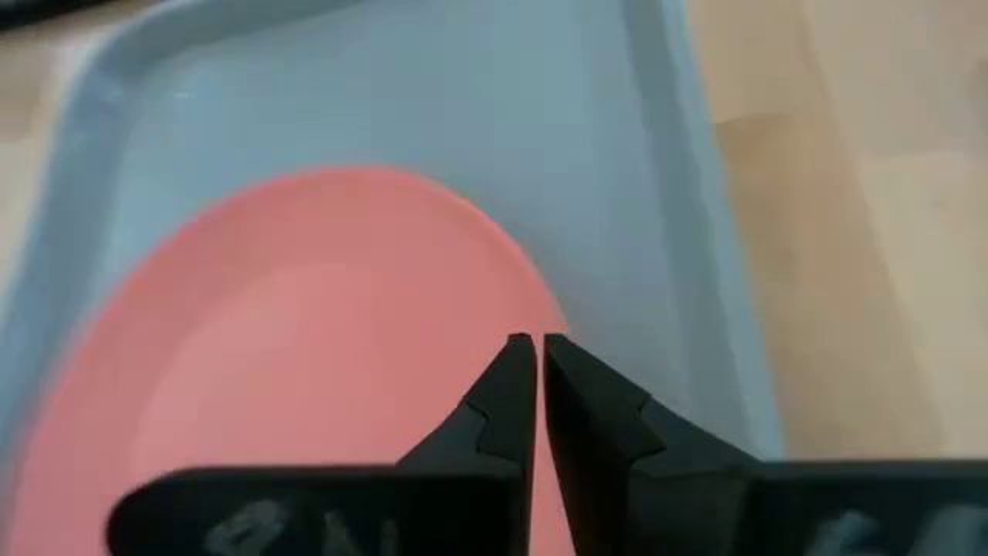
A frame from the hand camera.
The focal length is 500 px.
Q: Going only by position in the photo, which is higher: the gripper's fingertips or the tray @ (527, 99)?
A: The tray @ (527, 99).
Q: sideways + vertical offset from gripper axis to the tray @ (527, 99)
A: Right by 0.006 m, up by 0.051 m.
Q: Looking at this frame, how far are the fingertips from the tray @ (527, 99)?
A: Approximately 0.174 m.
